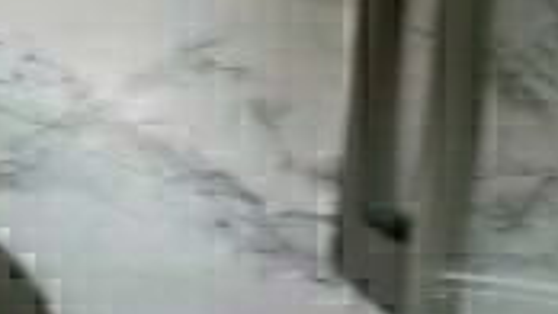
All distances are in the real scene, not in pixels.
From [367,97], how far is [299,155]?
49 mm

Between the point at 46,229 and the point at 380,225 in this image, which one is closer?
the point at 380,225

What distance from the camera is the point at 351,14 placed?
0.419 meters

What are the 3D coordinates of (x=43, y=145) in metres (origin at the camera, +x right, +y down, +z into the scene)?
(-0.097, -0.005, 0.411)

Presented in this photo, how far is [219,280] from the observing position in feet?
1.373

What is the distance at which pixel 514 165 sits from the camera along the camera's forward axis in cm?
42.7

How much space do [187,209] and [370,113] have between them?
0.089 metres

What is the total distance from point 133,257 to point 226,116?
0.228ft

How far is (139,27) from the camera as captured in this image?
0.412 metres

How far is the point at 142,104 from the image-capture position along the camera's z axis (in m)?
0.414

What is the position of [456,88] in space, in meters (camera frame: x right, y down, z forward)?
(0.062, -0.024, 0.345)

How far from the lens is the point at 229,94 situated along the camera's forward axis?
41.6 cm

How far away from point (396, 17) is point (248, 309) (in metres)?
0.136

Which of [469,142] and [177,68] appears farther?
[177,68]

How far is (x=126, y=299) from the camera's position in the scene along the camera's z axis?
16.36 inches

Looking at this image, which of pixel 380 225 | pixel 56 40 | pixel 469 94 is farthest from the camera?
pixel 56 40

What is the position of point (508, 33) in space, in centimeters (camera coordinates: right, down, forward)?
(10.0, -5.4, 42.6)

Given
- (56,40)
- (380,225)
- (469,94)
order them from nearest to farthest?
(469,94) < (380,225) < (56,40)

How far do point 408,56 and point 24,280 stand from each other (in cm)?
18.2

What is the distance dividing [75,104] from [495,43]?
18.1 centimetres

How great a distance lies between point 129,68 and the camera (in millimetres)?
413

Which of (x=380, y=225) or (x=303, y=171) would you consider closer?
(x=380, y=225)

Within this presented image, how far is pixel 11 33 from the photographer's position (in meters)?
0.408
